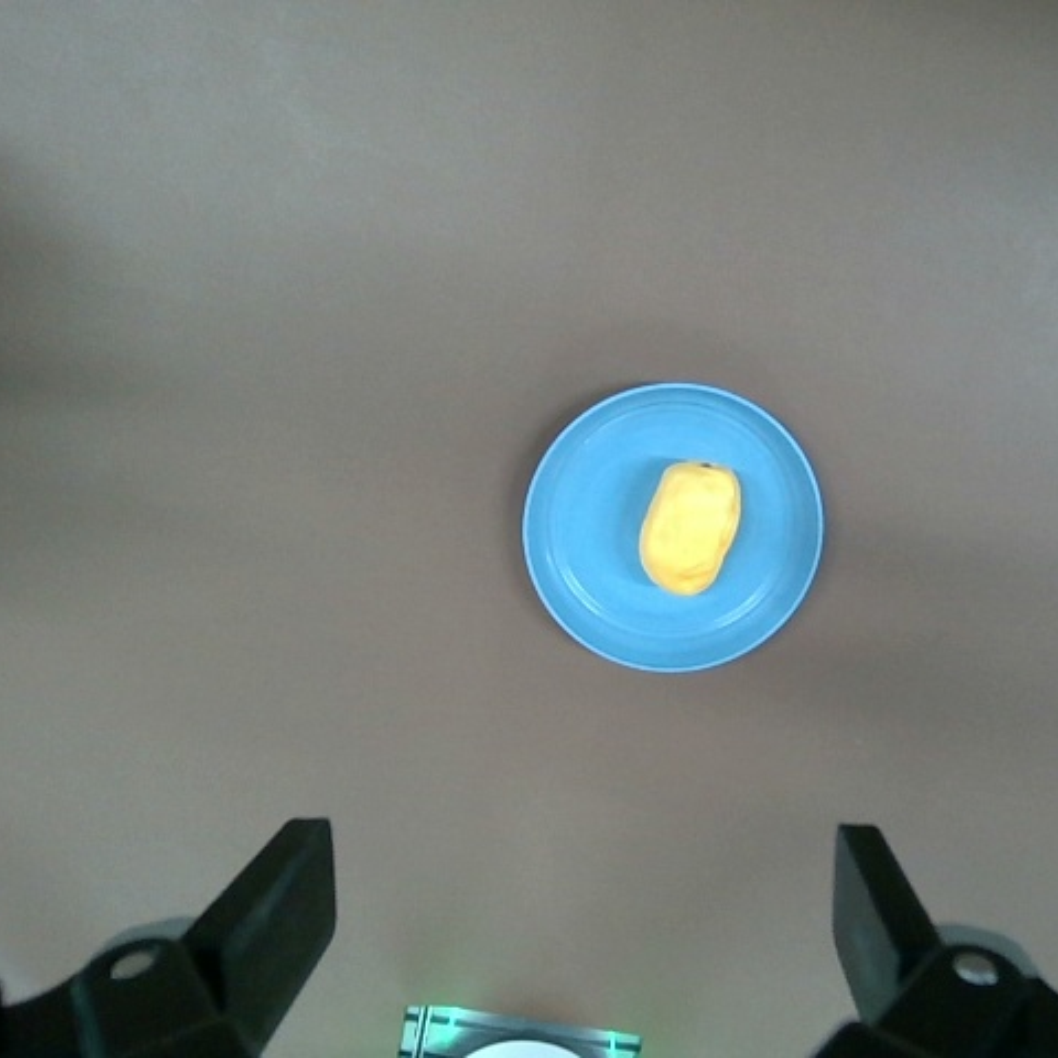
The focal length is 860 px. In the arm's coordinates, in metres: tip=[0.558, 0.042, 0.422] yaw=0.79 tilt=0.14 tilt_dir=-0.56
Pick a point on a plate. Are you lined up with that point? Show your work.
Plate: pixel (596, 479)
Spot straight below the gripper: (606, 468)
Gap right in the image ≈ -0.007 m
Gap up in the image ≈ -0.007 m
Image right, in the arm's axes = (cos(yaw), sin(yaw)) = (cos(0.79), sin(0.79)) = (0.704, 0.710)
Image up, in the arm's axes = (-sin(yaw), cos(yaw)) = (-0.710, 0.704)
Move = gap right × image right + gap up × image up = -0.007 × (0.704, 0.710) + (-0.007) × (-0.710, 0.704) = (0.000, -0.010) m
Target = tip + move = (0.558, 0.042) + (0.000, -0.010) = (0.558, 0.032) m
Distance to move = √(0.000² + (-0.010)²) = 0.010 m
Lined up (within 0.02 m)? 0.010 < 0.02, so yes
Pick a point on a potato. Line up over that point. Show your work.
Potato: pixel (695, 512)
Spot straight below the gripper: (606, 468)
Gap right in the image ≈ 0.054 m
Gap up in the image ≈ -0.022 m
Image right, in the arm's axes = (cos(yaw), sin(yaw)) = (cos(0.79), sin(0.79)) = (0.704, 0.710)
Image up, in the arm's axes = (-sin(yaw), cos(yaw)) = (-0.710, 0.704)
Move = gap right × image right + gap up × image up = 0.054 × (0.704, 0.710) + (-0.022) × (-0.710, 0.704) = (0.054, 0.023) m
Target = tip + move = (0.558, 0.042) + (0.054, 0.023) = (0.612, 0.065) m
Distance to move = √(0.054² + 0.023²) = 0.059 m
Lined up already (within 0.02 m)? 0.059 ≥ 0.02, so no
